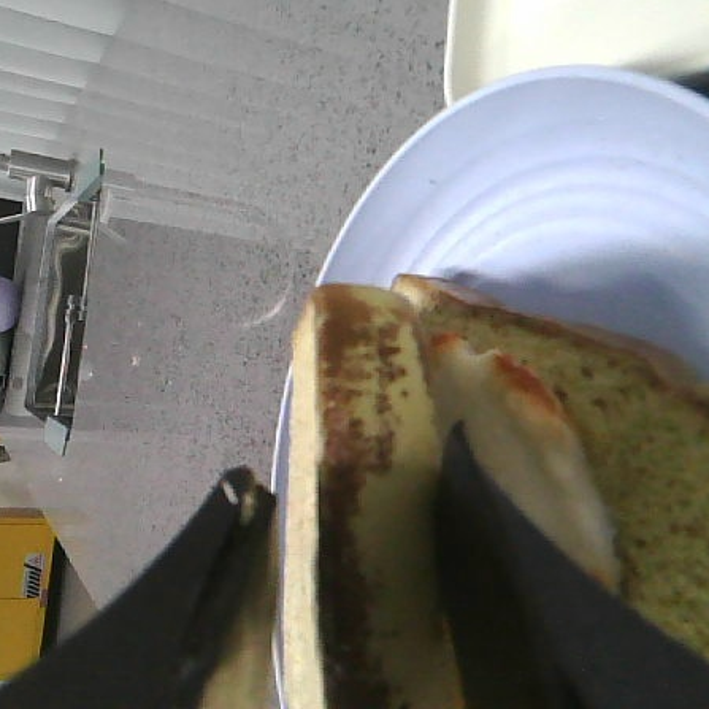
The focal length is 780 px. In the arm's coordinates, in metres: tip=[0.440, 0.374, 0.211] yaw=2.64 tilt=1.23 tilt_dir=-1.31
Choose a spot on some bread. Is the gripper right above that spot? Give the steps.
Bread: pixel (687, 470)
Spot straight below the gripper: (602, 537)
Error right in the image ≈ 0.010 m
Error up in the image ≈ 0.011 m
Image right, in the arm's axes = (cos(yaw), sin(yaw)) = (cos(2.64), sin(2.64)) = (-0.877, 0.481)
Image up, in the arm's axes = (-sin(yaw), cos(yaw)) = (-0.481, -0.877)
Move = error right * image right + error up * image up = 0.010 * (-0.877, 0.481) + 0.011 * (-0.481, -0.877) = (-0.014, -0.005) m
Target = tip + move = (0.440, 0.374) + (-0.014, -0.005) = (0.426, 0.369) m
Distance to move = sqrt((-0.014)^2 + (-0.005)^2) = 0.015 m
Lined up (within 0.02 m)? 0.015 < 0.02, so yes
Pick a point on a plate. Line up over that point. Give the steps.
Plate: pixel (592, 194)
Spot straight below the gripper: (602, 537)
Error right in the image ≈ -0.013 m
Error up in the image ≈ 0.082 m
Image right, in the arm's axes = (cos(yaw), sin(yaw)) = (cos(2.64), sin(2.64)) = (-0.877, 0.481)
Image up, in the arm's axes = (-sin(yaw), cos(yaw)) = (-0.481, -0.877)
Move = error right * image right + error up * image up = -0.013 * (-0.877, 0.481) + 0.082 * (-0.481, -0.877) = (-0.028, -0.078) m
Target = tip + move = (0.440, 0.374) + (-0.028, -0.078) = (0.412, 0.296) m
Distance to move = sqrt((-0.028)^2 + (-0.078)^2) = 0.083 m
Lined up to begin with (within 0.02 m)? 0.083 >= 0.02, so no
